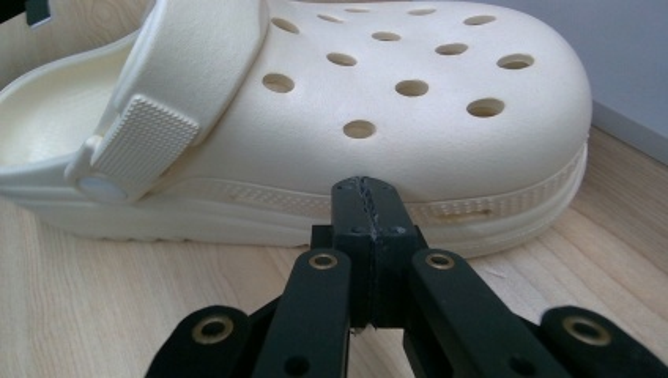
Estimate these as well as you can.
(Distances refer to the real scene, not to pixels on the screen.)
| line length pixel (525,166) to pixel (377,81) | 51 millimeters |
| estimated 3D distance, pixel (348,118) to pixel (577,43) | 151 millimeters |
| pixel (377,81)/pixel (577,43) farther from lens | Pixel (577,43) |
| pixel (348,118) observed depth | 98 millimeters |
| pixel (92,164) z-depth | 110 millimeters |
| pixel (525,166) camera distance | 95 millimeters |
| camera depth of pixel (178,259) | 163 millimeters |
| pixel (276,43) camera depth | 112 millimeters |
